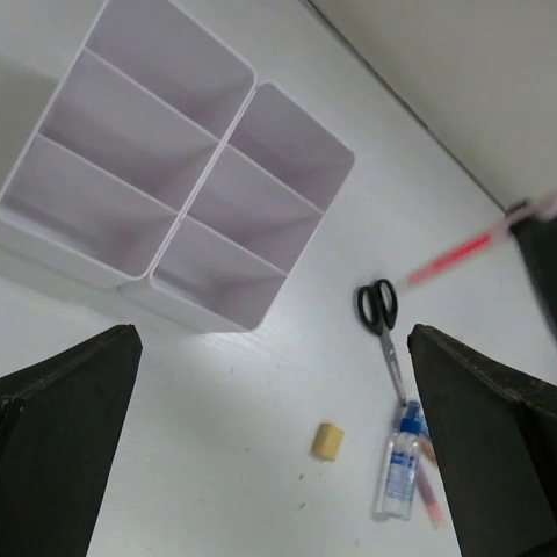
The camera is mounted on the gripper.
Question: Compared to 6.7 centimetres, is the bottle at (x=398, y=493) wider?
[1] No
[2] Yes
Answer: [1]

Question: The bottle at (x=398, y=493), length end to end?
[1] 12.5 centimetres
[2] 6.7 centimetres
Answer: [1]

